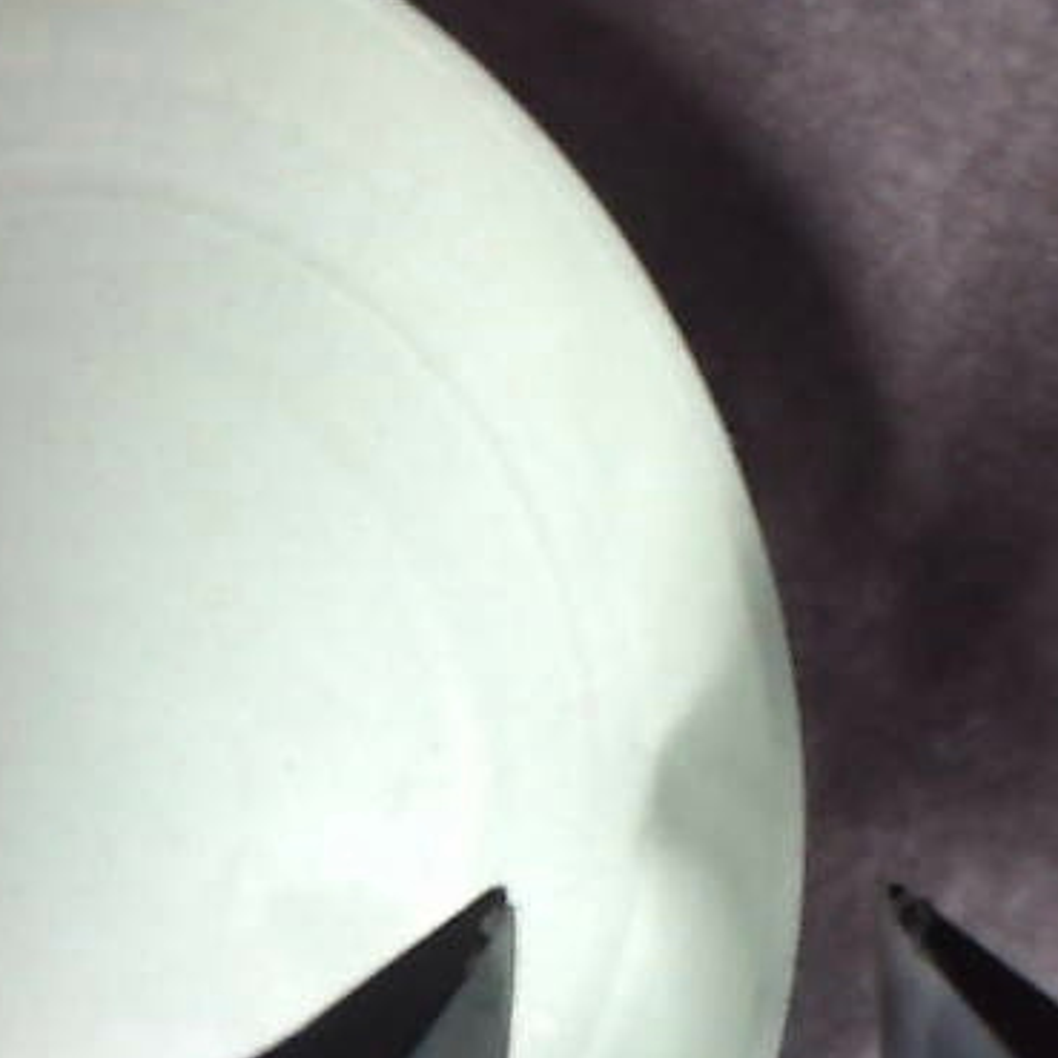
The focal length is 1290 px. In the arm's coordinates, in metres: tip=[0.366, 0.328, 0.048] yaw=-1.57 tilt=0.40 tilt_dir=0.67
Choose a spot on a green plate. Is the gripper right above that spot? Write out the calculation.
Green plate: pixel (207, 620)
Going straight down, the gripper lands at: (775, 918)
Gap right in the picture ≈ -0.076 m
Gap up in the picture ≈ 0.032 m
Picture right, in the arm's axes = (cos(yaw), sin(yaw)) = (cos(-1.57), sin(-1.57)) = (0.001, -1.000)
Picture up, in the arm's axes = (-sin(yaw), cos(yaw)) = (1.000, 0.001)
Move = gap right · picture right + gap up · picture up = -0.076 · (0.001, -1.000) + 0.032 · (1.000, 0.001) = (0.032, 0.076) m
Goal = tip + move = (0.366, 0.328) + (0.032, 0.076) = (0.398, 0.404) m
Length of the move = √(0.032² + 0.076²) = 0.082 m
Lined up (within 0.02 m)? 0.082 ≥ 0.02, so no
